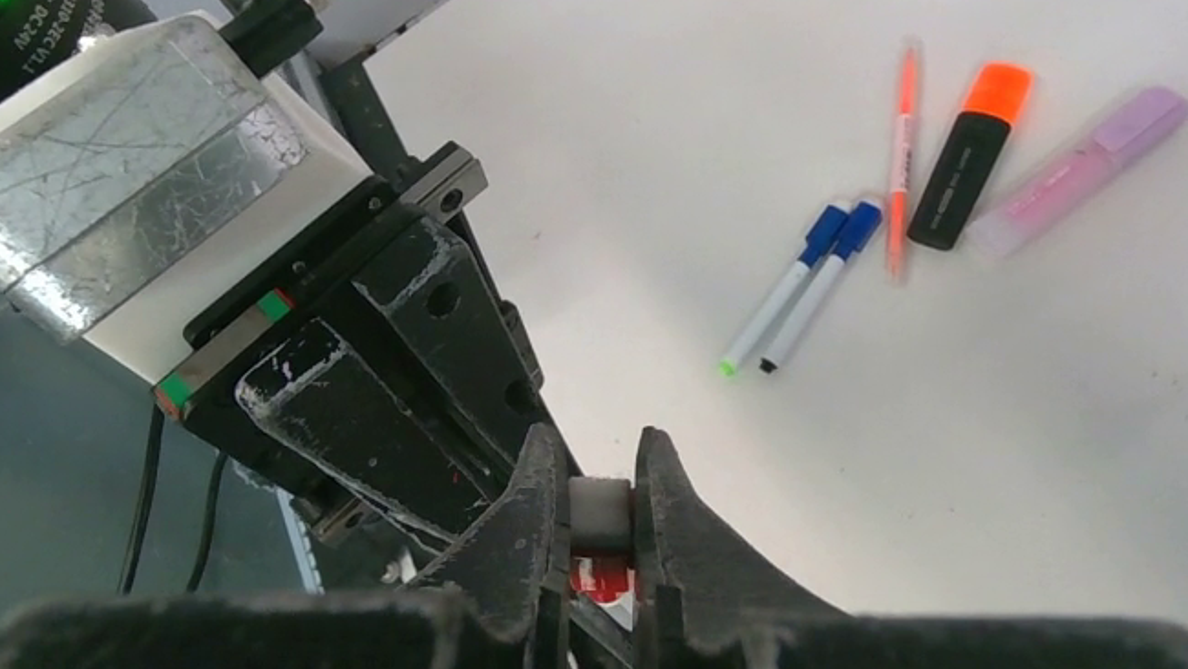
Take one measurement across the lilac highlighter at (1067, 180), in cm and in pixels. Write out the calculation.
Physical size ≈ 11.7 cm
Opposite edges: (980, 248), (1179, 95)
Apparent size = √((1179 - 980)² + (248 - 95)²) = 251 px
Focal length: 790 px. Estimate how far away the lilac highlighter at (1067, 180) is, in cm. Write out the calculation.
Distance from the camera = focal length × physical size / apparent size = 790 × 11.7 / 251 = 36.8 cm
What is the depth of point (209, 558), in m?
0.48
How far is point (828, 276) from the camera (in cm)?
41.2
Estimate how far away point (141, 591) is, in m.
0.49
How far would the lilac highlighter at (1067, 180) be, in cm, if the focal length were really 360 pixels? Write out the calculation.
Distance from the camera = focal length × physical size / apparent size = 360 × 11.7 / 251 = 16.8 cm
